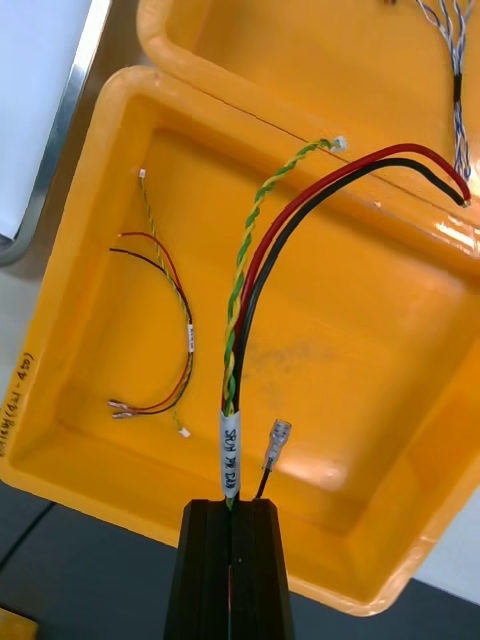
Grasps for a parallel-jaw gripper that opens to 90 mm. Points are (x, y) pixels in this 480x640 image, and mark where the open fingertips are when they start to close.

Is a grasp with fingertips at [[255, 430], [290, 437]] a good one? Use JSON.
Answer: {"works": true}

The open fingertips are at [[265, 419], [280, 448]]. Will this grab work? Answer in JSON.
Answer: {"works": false, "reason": "finger_hits_object"}

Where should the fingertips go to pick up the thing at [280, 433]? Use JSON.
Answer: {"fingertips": [[251, 443], [285, 449]]}

